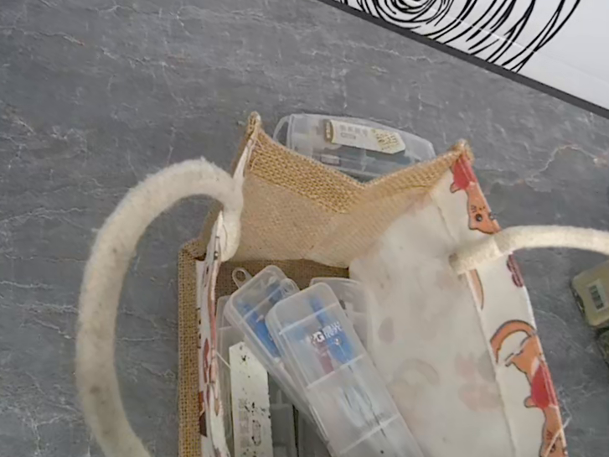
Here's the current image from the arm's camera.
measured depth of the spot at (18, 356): 0.323 meters.
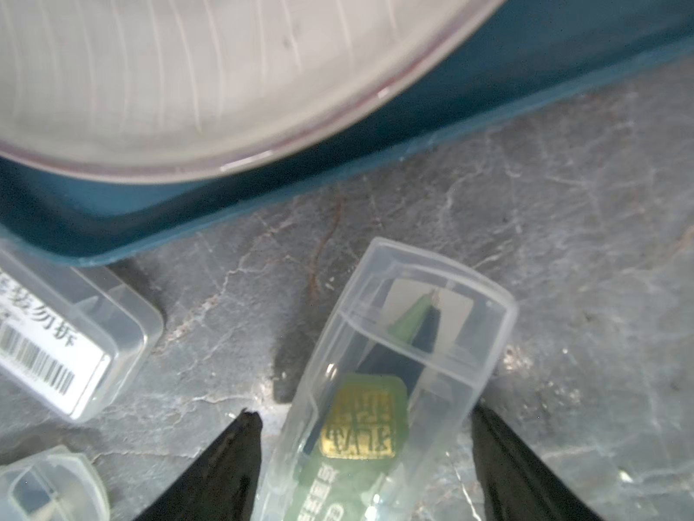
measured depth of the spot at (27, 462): 0.129 meters.
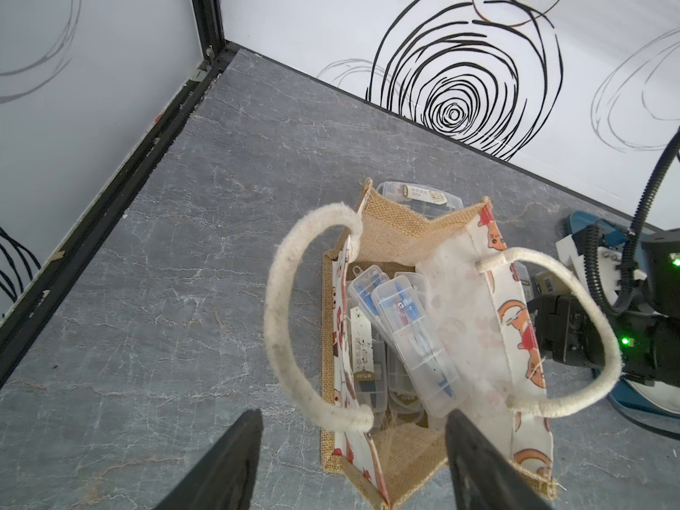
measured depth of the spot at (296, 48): 0.497 meters.
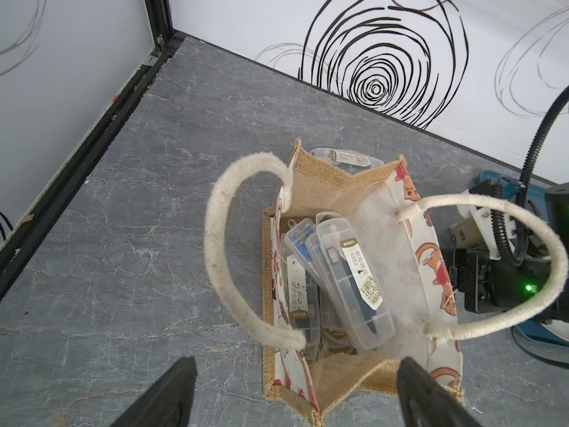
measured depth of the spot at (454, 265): 0.292 meters.
